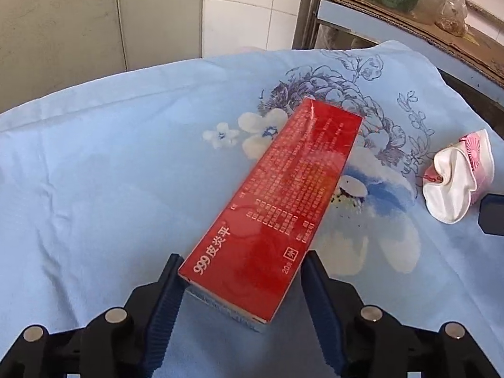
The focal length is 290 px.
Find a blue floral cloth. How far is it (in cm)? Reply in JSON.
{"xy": [60, 205], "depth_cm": 14.0}
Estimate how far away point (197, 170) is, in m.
0.166
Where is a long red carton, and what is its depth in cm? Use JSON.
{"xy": [245, 261], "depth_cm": 11.2}
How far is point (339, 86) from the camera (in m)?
0.231
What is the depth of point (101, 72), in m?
0.614
